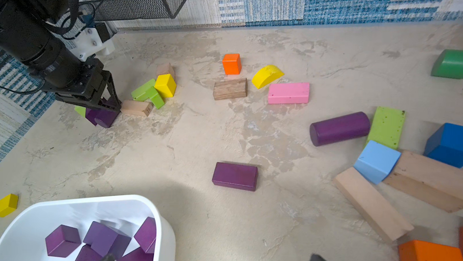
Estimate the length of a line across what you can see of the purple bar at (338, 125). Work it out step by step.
Real size ≈ 2.8 cm
Opposite edges: (337, 117), (342, 140)
Size in the image = √((342 - 337)² + (140 - 117)²) = 24 px
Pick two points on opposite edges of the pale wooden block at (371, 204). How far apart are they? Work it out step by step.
Real size ≈ 2.8 cm
Opposite edges: (362, 215), (381, 195)
Size in the image = √((381 - 362)² + (215 - 195)²) = 28 px
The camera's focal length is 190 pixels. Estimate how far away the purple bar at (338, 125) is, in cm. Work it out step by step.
Depth = focal length · real size / size in the image = 190 · 2.8 / 24 = 22.2 cm
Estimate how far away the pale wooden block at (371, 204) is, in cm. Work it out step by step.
Depth = focal length · real size / size in the image = 190 · 2.8 / 28 = 19.0 cm
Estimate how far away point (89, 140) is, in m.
0.41
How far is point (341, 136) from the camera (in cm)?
24.4
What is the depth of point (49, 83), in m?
0.32
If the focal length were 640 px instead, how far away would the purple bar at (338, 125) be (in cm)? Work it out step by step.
Depth = focal length · real size / size in the image = 640 · 2.8 / 24 = 74.7 cm
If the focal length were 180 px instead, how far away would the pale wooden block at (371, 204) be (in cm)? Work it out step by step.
Depth = focal length · real size / size in the image = 180 · 2.8 / 28 = 18.0 cm
